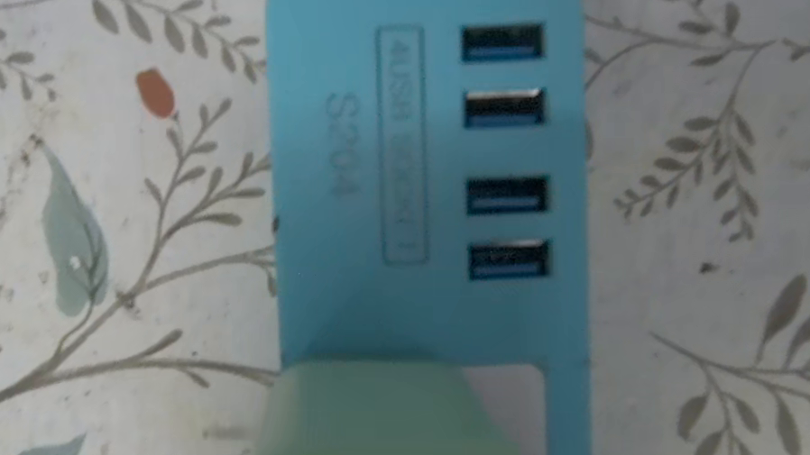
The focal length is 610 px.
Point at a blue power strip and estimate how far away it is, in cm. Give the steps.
Pixel: (426, 40)
Opposite edges: (278, 308), (587, 301)
Span in the image = sqrt((587 - 278)^2 + (308 - 301)^2) = 309 px
Actual span ≈ 4.9 cm
Depth = focal length * actual span / span in the image = 610 * 4.9 / 309 = 9.7 cm
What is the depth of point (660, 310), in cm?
12.7
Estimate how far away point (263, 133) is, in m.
0.126
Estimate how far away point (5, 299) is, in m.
0.127
